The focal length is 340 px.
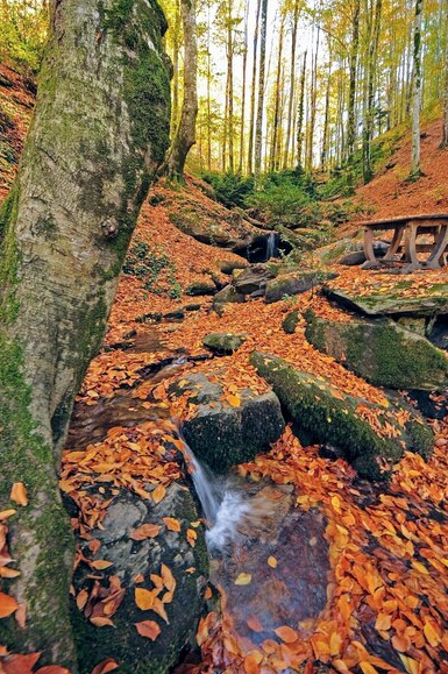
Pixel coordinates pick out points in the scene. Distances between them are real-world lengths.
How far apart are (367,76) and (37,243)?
2149cm

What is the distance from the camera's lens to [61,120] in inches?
78.8

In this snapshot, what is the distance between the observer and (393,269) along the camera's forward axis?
694cm

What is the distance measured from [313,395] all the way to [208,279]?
23.3 feet

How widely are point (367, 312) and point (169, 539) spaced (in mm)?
4198

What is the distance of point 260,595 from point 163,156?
10.4 ft

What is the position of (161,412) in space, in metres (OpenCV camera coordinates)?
(-0.64, 0.77, 3.50)

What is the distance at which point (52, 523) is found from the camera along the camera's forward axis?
5.36ft

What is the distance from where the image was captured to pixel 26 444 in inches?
69.8

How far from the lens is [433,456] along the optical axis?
4.12m

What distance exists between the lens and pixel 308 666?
2089 mm

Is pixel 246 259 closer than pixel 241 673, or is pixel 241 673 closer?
pixel 241 673

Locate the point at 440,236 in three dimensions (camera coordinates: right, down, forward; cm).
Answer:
(437, -202, 681)

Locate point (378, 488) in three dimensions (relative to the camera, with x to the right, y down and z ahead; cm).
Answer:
(160, 156, 353)

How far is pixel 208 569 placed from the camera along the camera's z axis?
2306 mm

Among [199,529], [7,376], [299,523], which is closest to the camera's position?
[7,376]

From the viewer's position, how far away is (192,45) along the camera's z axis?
11665 mm

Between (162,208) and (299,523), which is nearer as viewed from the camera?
(299,523)

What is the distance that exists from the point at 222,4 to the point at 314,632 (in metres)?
30.4

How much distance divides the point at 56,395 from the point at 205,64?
3419cm

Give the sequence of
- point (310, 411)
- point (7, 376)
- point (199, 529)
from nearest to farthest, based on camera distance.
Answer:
point (7, 376) → point (199, 529) → point (310, 411)

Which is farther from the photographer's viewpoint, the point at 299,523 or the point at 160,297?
the point at 160,297

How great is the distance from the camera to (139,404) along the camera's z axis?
12.1 ft
